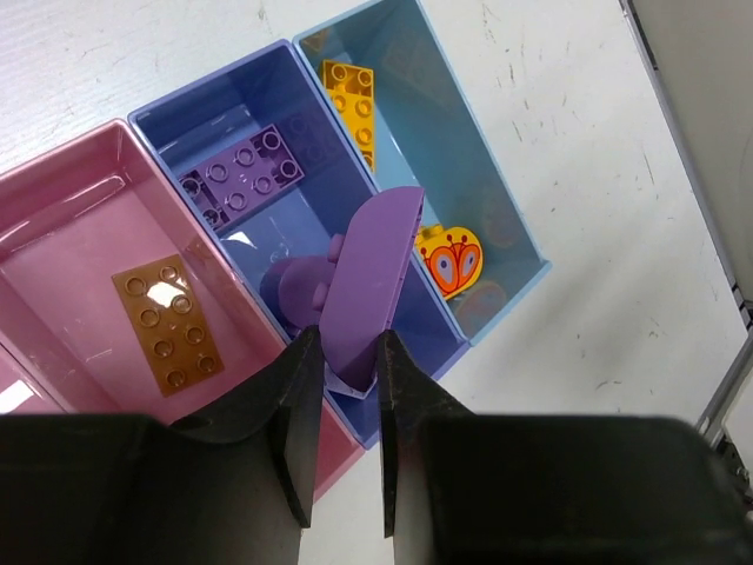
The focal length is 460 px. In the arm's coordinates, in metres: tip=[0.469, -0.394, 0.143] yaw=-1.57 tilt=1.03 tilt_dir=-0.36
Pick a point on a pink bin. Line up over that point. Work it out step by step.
Pink bin: at (92, 212)
Spot straight below the gripper: (351, 338)
Gap right in the image ~ -0.076 m
Gap up in the image ~ 0.055 m
Image right, in the arm's axes = (cos(yaw), sin(yaw)) = (cos(-1.57), sin(-1.57)) = (0.001, -1.000)
Image up, in the arm's axes = (-sin(yaw), cos(yaw)) = (1.000, 0.001)
Move = gap right * image right + gap up * image up = -0.076 * (0.001, -1.000) + 0.055 * (1.000, 0.001) = (0.055, 0.076) m
Target = tip + move = (0.469, -0.394) + (0.055, 0.076) = (0.524, -0.318) m
Length of the move = sqrt(0.055**2 + 0.076**2) = 0.094 m
Lined up before moving (within 0.02 m)? 0.094 >= 0.02, so no
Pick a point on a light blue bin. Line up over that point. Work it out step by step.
Light blue bin: at (430, 144)
Spot straight below the gripper: (351, 338)
Gap right in the image ~ 0.098 m
Gap up in the image ~ 0.109 m
Image right, in the arm's axes = (cos(yaw), sin(yaw)) = (cos(-1.57), sin(-1.57)) = (0.001, -1.000)
Image up, in the arm's axes = (-sin(yaw), cos(yaw)) = (1.000, 0.001)
Move = gap right * image right + gap up * image up = 0.098 * (0.001, -1.000) + 0.109 * (1.000, 0.001) = (0.109, -0.098) m
Target = tip + move = (0.469, -0.394) + (0.109, -0.098) = (0.578, -0.492) m
Length of the move = sqrt(0.109**2 + (-0.098)**2) = 0.147 m
Lined up before moving (within 0.02 m)? 0.147 >= 0.02, so no
